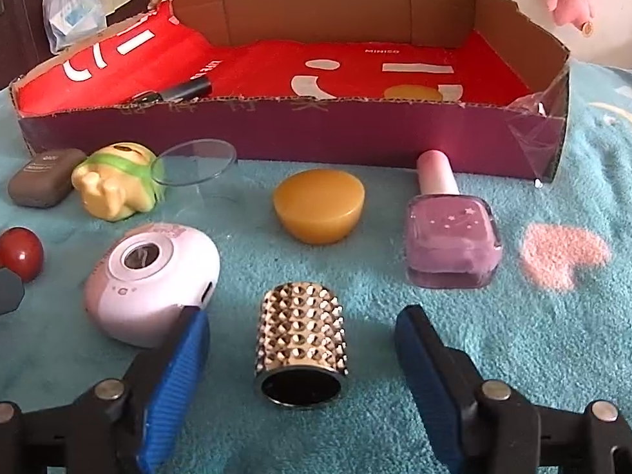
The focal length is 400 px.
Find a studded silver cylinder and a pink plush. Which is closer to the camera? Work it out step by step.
Studded silver cylinder: at (301, 336), depth ~ 9.7 cm
Pink plush: at (569, 5), depth ~ 83.3 cm
Comparison: 9.7 < 83.3
Closer to the camera: studded silver cylinder
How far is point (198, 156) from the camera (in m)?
0.166
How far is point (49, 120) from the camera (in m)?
0.224
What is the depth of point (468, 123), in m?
0.167
